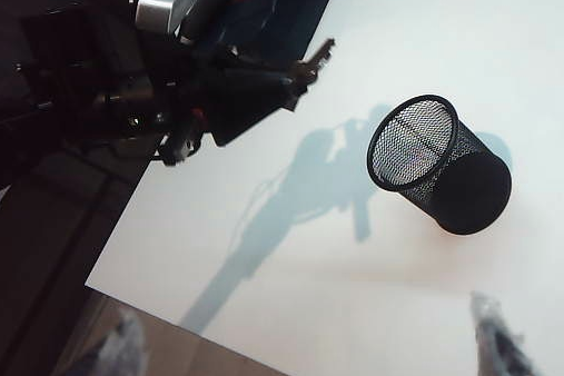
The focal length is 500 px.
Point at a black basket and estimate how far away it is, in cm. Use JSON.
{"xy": [473, 185], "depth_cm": 41.9}
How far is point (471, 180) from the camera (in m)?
0.415
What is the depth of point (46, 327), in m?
2.432
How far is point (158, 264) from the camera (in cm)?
81.8
